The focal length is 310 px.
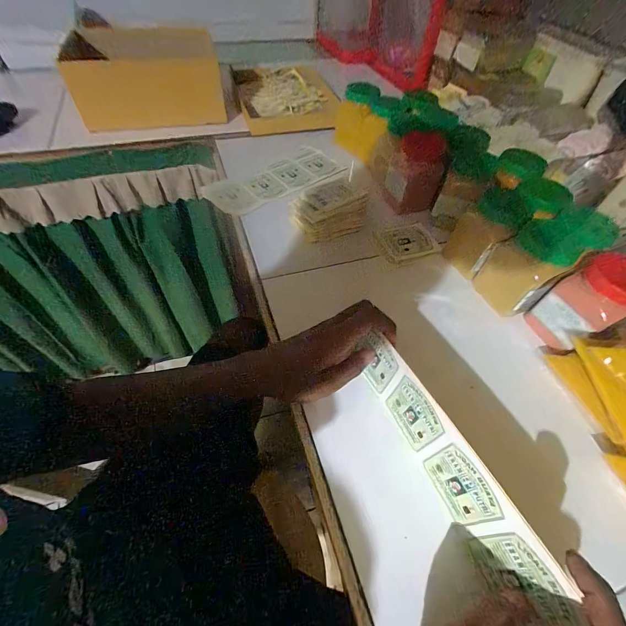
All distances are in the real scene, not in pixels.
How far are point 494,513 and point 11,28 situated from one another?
1.230 m

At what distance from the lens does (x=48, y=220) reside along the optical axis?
64.5cm

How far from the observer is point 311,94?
746 millimetres

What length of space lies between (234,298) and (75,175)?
1.659ft

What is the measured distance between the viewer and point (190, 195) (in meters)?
0.705

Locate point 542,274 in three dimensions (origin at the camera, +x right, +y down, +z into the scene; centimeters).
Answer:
(25.9, -4.3, 34.9)

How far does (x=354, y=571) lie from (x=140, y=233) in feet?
2.526

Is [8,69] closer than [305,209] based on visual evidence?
No

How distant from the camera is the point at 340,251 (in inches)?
18.06

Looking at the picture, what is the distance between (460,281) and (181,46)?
25.99 inches

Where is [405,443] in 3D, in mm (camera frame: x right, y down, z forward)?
(165, 231, 550)

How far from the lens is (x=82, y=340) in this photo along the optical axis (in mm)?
911

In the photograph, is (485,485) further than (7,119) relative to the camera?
No

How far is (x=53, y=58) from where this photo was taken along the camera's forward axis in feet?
2.362

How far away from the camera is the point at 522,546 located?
0.205 m

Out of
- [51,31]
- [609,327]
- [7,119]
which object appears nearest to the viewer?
[609,327]

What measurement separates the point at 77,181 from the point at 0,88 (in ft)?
1.686

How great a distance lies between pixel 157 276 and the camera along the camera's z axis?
857mm

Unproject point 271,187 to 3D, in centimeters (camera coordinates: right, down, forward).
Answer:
(-7.2, -22.0, 54.3)

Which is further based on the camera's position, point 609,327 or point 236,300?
point 236,300

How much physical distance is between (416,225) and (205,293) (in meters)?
0.681

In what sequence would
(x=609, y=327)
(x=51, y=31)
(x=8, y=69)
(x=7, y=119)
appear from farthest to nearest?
(x=8, y=69), (x=51, y=31), (x=7, y=119), (x=609, y=327)

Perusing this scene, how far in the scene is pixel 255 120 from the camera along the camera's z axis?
25.46 inches
